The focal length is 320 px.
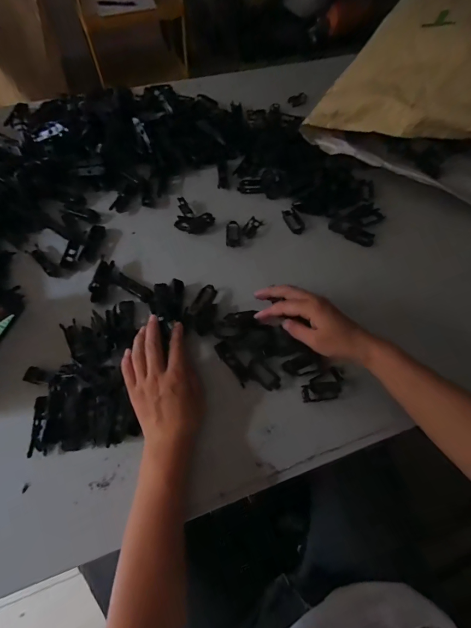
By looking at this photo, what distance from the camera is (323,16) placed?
1.60m

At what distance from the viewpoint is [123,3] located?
1.35 metres

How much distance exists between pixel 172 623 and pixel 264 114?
783 mm

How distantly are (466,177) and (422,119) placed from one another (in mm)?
200

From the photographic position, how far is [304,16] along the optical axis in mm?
1598

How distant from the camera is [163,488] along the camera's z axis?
32.7 centimetres

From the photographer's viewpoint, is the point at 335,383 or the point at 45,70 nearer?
the point at 335,383

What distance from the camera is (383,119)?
535 millimetres

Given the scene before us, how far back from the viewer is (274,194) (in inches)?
22.67

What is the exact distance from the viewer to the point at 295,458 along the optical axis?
397mm

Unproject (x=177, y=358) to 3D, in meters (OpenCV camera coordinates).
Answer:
(-0.067, 0.051, 0.373)

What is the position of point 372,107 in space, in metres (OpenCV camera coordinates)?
(0.231, -0.348, 0.547)

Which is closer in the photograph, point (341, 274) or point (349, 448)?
point (349, 448)

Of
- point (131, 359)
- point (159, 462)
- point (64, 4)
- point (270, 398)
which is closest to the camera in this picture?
point (159, 462)

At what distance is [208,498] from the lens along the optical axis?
36.5 cm

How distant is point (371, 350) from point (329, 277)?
197 mm

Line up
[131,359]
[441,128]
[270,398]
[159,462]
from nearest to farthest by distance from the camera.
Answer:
[159,462], [131,359], [270,398], [441,128]

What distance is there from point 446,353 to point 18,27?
5.926ft

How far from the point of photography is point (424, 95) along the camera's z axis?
514 mm

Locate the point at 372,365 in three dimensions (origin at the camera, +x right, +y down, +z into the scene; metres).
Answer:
(0.154, 0.057, 0.363)

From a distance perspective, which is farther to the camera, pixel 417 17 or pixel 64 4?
pixel 64 4

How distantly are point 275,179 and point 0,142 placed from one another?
47.4 centimetres

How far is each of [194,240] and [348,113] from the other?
350 mm
